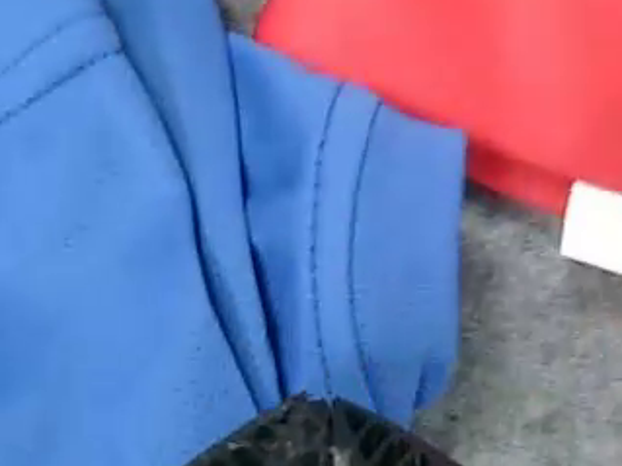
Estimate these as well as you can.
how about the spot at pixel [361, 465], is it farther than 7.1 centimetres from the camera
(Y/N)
Y
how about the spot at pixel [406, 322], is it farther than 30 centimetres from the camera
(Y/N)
N
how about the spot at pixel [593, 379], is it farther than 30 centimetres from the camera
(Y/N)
N
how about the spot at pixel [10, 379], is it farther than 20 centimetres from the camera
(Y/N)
N
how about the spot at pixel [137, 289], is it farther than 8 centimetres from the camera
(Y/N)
Y
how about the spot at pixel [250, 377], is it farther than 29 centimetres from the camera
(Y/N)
N
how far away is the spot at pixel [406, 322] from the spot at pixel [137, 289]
About 4.5 centimetres
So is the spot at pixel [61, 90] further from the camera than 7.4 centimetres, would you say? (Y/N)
Y
